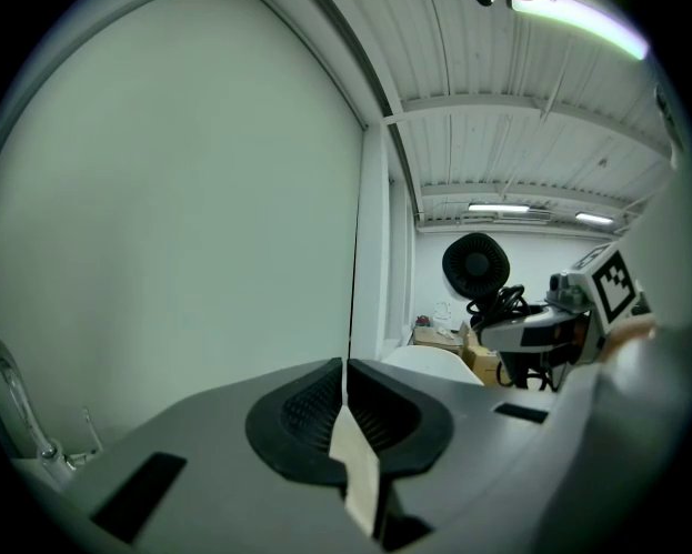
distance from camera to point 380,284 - 47.4 inches
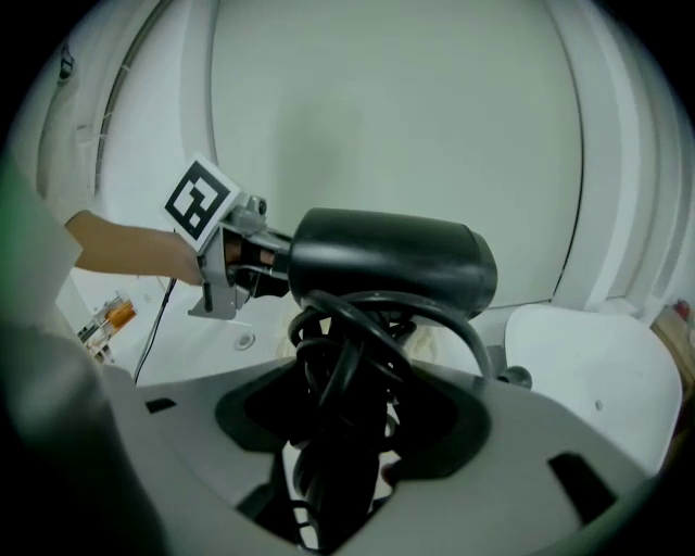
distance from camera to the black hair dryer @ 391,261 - 3.7 inches
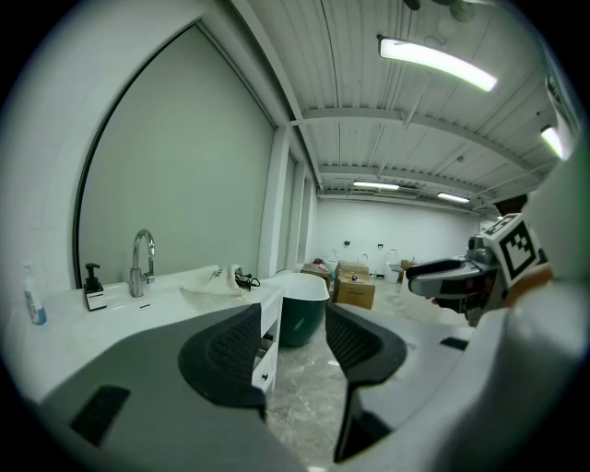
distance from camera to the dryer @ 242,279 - 28.2 inches
